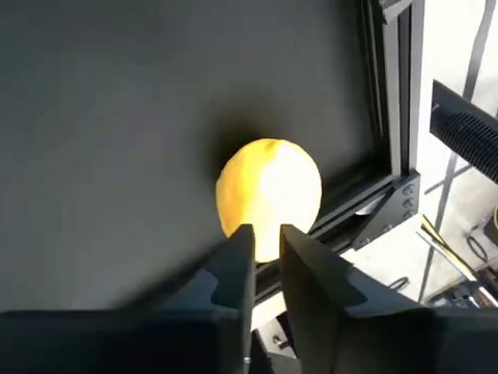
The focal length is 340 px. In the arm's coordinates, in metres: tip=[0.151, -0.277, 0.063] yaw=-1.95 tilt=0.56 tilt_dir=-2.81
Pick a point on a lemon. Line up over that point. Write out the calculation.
Lemon: at (268, 183)
Spot straight below the gripper: (208, 127)
Gap right in the image ≈ 0.014 m
Gap up in the image ≈ -0.008 m
Image right, in the arm's axes = (cos(yaw), sin(yaw)) = (cos(-1.95), sin(-1.95)) = (-0.370, -0.929)
Image up, in the arm's axes = (-sin(yaw), cos(yaw)) = (0.929, -0.370)
Move = gap right × image right + gap up × image up = 0.014 × (-0.370, -0.929) + (-0.008) × (0.929, -0.370) = (-0.013, -0.010) m
Goal = tip + move = (0.151, -0.277) + (-0.013, -0.010) = (0.138, -0.287) m
Distance to move = √((-0.013)² + (-0.010)²) = 0.016 m
Lined up already (within 0.02 m)? 0.016 < 0.02, so yes
